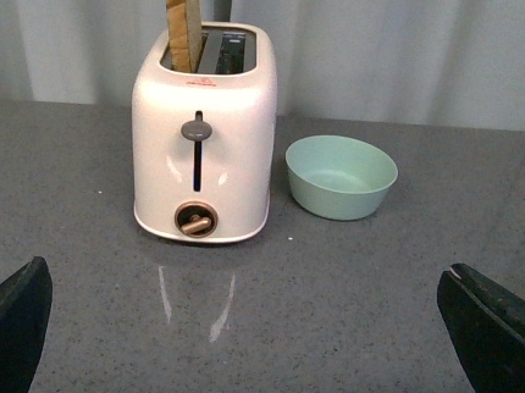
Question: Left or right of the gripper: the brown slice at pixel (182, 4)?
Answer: Should be left.

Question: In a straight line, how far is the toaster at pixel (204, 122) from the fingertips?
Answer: That's about 28.8 cm.

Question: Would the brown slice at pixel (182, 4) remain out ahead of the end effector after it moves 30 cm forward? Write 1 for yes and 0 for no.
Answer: 1

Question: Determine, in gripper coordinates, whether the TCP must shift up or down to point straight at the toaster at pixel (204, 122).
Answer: It's down in the gripper's frame.

